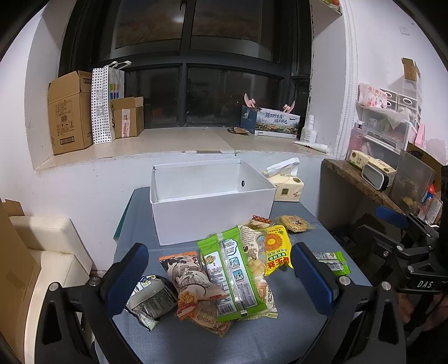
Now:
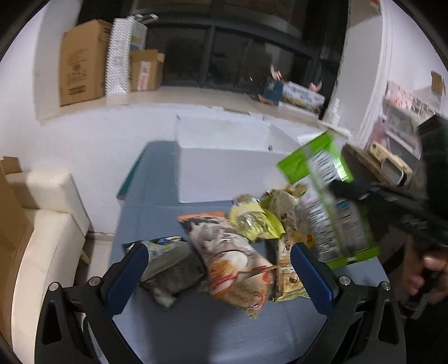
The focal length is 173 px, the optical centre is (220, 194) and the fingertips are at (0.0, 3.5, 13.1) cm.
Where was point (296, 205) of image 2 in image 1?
[258, 237]
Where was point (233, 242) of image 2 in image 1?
[194, 277]
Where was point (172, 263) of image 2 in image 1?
[150, 295]
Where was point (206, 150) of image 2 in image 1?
[174, 203]
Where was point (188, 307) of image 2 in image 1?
[166, 328]
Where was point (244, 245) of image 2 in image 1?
[202, 280]
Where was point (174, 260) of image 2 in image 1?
[152, 293]
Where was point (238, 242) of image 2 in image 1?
[198, 278]
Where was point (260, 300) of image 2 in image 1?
[224, 322]
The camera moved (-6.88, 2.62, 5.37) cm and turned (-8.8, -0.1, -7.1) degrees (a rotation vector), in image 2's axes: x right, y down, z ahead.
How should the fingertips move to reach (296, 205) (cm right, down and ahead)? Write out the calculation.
Match in image 1: (258, 237)
Lens distortion: too large to triangulate
Depth: about 25.6 cm
Right of the camera: about 12.0 cm
Down from the camera: about 1.9 cm
Offset = (right, down, depth) - fingertips = (12.0, 1.9, 25.6) - (0.0, 3.5, 13.1) = (12.0, -1.6, 12.5) cm
Is that point where the fingertips would close? no
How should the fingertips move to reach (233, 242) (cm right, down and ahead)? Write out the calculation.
Match in image 1: (194, 277)
Lens distortion: too large to triangulate
Depth: about 19.9 cm
Right of the camera: about 1.5 cm
Down from the camera: about 5.7 cm
Offset = (right, down, depth) - fingertips = (1.5, 5.7, 19.9) - (0.0, 3.5, 13.1) = (1.5, 2.2, 6.8) cm
Is that point where the fingertips would close? no
